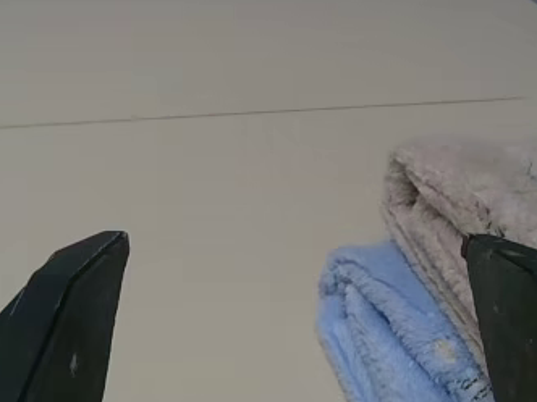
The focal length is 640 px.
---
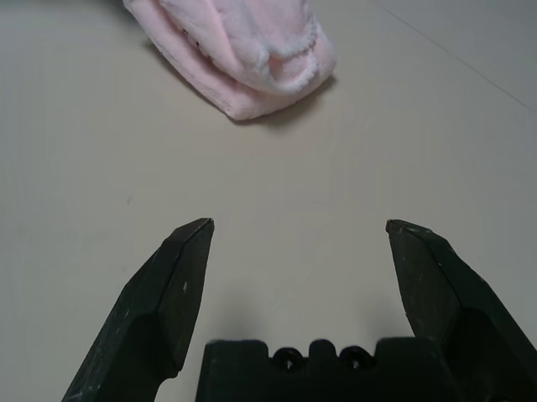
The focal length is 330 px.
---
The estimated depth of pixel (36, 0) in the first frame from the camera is 525 millimetres.
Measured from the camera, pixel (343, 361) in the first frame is 204 millimetres away.
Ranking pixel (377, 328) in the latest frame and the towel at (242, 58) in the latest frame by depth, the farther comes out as the towel at (242, 58) in the latest frame.
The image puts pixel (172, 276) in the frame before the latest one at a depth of 258 millimetres.
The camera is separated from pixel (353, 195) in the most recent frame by 228 millimetres.
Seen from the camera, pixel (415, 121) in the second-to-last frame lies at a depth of 360 millimetres.
